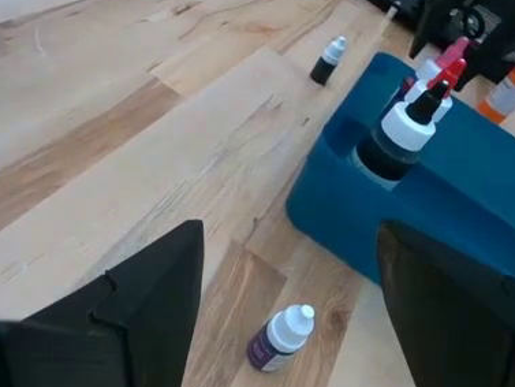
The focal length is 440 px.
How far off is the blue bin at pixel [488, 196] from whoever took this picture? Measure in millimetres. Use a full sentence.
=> The distance from the camera to the blue bin at pixel [488, 196] is 404 millimetres.
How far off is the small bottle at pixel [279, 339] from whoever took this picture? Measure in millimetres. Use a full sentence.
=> The distance from the camera to the small bottle at pixel [279, 339] is 199 millimetres.
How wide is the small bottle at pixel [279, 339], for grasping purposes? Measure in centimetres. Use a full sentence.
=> The small bottle at pixel [279, 339] is roughly 1.8 centimetres across.
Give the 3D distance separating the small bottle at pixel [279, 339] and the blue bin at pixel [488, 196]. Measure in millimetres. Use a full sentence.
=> As the crow flies, the small bottle at pixel [279, 339] to the blue bin at pixel [488, 196] is 294 millimetres.
